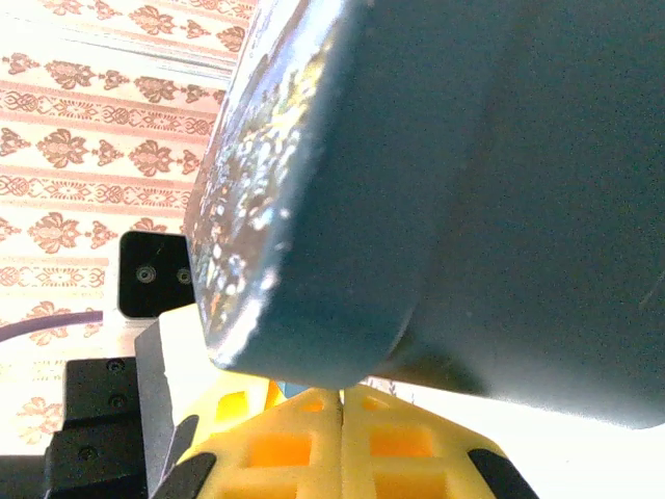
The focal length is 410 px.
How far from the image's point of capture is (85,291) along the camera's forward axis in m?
0.644

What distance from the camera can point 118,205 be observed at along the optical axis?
2.239 feet

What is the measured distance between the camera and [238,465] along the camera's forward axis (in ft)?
0.199

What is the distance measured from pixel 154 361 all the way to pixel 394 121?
0.111m

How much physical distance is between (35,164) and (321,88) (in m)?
0.779

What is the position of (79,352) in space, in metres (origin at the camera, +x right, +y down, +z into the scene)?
(-0.401, 0.162, 0.629)

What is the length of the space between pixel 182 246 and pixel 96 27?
26.66 inches

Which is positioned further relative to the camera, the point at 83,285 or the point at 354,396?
the point at 83,285

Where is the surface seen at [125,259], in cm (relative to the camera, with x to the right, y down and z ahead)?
(-9.3, 0.4, 17.8)

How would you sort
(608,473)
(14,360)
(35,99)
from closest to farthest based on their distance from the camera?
(608,473) → (14,360) → (35,99)

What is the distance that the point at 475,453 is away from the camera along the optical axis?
61mm

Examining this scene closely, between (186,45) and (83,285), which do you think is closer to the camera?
(83,285)

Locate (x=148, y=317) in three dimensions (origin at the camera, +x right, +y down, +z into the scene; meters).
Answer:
(-0.082, 0.030, 0.177)

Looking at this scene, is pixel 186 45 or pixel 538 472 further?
pixel 186 45

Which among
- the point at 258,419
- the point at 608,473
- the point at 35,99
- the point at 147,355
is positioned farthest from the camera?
the point at 35,99

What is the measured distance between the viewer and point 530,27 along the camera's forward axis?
0.052 metres

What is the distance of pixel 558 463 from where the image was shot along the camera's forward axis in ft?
0.387

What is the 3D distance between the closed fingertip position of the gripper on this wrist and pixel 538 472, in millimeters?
77

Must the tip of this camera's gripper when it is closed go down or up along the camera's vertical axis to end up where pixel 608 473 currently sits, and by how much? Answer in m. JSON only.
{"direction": "down", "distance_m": 0.023}

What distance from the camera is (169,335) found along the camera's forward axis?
11.8cm

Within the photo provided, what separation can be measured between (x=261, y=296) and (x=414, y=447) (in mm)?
43

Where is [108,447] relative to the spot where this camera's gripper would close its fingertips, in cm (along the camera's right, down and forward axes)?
(-8.0, 3.3, 4.6)

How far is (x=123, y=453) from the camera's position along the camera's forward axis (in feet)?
0.458

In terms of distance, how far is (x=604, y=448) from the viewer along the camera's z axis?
0.347 ft

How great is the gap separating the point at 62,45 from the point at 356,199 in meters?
0.842

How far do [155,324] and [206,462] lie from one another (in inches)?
3.05

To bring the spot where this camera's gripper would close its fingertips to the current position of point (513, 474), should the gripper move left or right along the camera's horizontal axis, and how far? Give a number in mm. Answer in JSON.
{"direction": "right", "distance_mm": 24}
